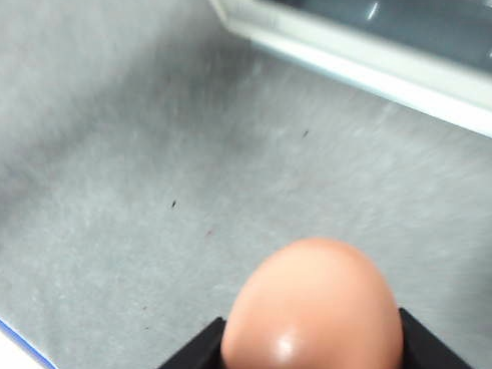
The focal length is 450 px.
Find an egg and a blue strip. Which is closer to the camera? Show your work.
Egg: pixel (313, 342), depth ≈ 9.0 cm
Blue strip: pixel (30, 349), depth ≈ 36.3 cm
Compare the depths: 9.0 < 36.3
Closer: egg
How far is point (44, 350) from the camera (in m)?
0.359
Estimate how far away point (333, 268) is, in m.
0.099
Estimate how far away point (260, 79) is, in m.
0.395
